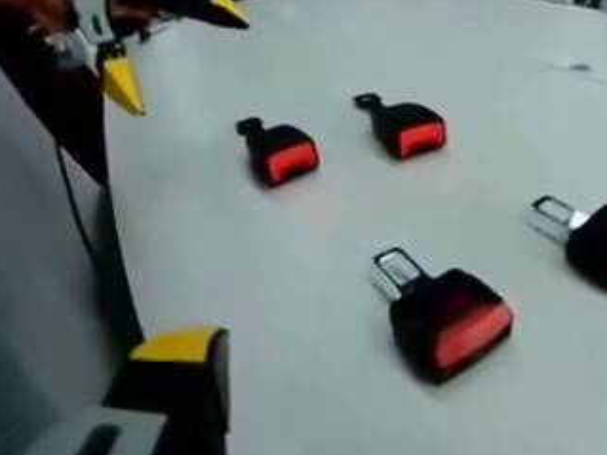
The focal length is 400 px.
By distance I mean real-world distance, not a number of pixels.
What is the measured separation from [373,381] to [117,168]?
38.3 centimetres

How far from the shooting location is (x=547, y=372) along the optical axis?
163mm

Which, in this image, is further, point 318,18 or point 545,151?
point 318,18

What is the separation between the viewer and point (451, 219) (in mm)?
265

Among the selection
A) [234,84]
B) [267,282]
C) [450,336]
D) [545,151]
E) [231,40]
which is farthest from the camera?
[231,40]

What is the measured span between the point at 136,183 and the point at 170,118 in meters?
0.16

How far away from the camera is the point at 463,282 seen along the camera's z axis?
18.8 centimetres

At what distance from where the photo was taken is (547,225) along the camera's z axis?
0.780 feet

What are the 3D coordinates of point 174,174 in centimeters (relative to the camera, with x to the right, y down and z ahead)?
(-13.5, -4.8, 39.6)

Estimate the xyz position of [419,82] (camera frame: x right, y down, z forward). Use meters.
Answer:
(0.143, -0.184, 0.471)

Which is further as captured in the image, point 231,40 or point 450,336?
point 231,40

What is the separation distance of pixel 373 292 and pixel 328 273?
0.03 metres

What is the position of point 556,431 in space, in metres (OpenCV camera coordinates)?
(0.102, 0.099, 0.139)

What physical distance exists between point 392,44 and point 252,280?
1.770 feet

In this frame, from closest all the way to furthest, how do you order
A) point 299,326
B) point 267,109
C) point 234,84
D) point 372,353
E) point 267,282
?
point 372,353 < point 299,326 < point 267,282 < point 267,109 < point 234,84

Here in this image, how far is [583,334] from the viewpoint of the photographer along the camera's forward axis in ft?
0.56

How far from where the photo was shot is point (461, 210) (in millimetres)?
271

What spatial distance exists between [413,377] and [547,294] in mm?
92

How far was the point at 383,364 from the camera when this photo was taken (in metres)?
0.20

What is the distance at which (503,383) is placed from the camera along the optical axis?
6.57 inches

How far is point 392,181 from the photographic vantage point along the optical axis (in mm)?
315

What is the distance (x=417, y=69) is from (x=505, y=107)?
0.17 m

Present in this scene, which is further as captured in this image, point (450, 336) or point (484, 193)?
point (484, 193)
